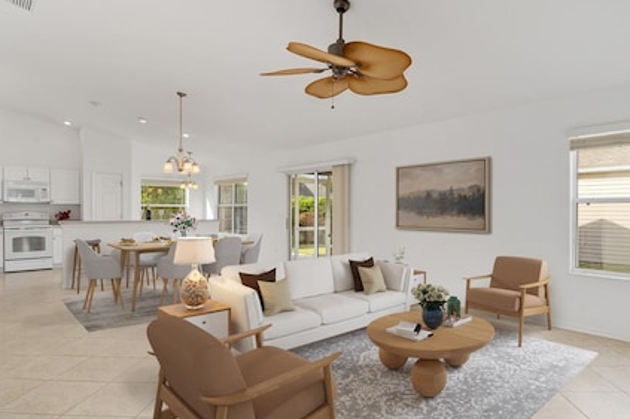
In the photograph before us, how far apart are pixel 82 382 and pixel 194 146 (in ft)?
23.3

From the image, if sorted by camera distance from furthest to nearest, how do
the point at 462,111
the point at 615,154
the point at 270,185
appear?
the point at 270,185, the point at 462,111, the point at 615,154

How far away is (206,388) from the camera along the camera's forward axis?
1612 mm

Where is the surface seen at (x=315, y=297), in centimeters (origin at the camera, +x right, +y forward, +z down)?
(2, 407, 92)

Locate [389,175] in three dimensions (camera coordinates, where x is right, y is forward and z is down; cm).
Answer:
(121, 611, -54)

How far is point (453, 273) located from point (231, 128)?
460cm

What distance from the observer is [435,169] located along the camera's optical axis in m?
5.43

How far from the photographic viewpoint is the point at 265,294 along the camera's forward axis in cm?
350

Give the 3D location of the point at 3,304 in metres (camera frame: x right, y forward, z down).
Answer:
(-4.13, 5.63, 1.29)

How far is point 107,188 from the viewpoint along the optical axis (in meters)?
9.54

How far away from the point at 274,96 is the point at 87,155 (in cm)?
602

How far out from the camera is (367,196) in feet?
21.3

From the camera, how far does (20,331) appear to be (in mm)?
4443

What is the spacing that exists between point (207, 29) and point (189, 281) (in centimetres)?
239

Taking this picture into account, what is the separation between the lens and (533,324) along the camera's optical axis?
14.0ft

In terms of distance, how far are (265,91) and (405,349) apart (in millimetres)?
3893

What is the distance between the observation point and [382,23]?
10.5 feet

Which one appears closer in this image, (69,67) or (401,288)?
(401,288)

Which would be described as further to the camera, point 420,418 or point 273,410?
point 420,418

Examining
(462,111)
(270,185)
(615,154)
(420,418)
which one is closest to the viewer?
(420,418)

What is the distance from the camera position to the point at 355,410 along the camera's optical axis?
2531 mm

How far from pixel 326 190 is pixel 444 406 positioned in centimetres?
530

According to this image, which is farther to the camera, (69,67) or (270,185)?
(270,185)
